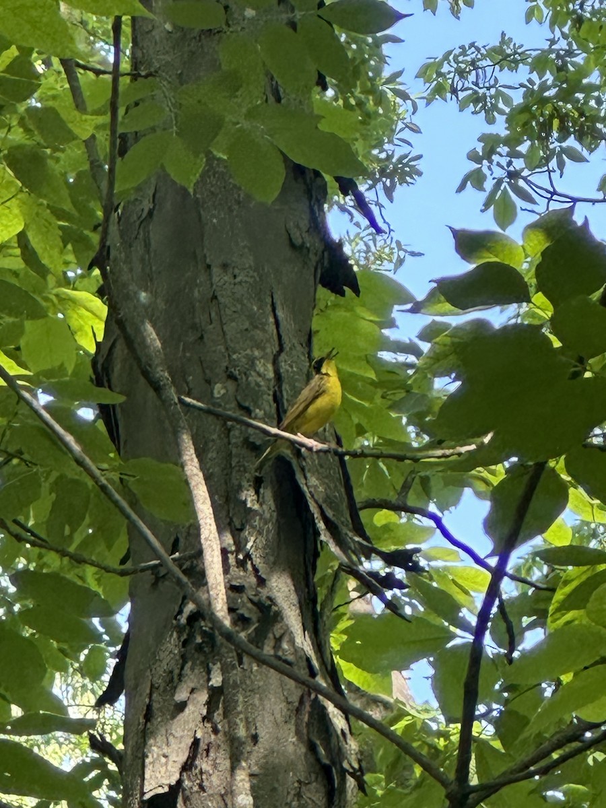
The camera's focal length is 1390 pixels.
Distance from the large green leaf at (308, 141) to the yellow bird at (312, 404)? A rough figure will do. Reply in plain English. As the crow flies, the yellow bird at (312, 404) to the large green leaf at (308, 141) is 0.30 m.
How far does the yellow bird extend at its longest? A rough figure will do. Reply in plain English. The length of the yellow bird is about 0.14 m.
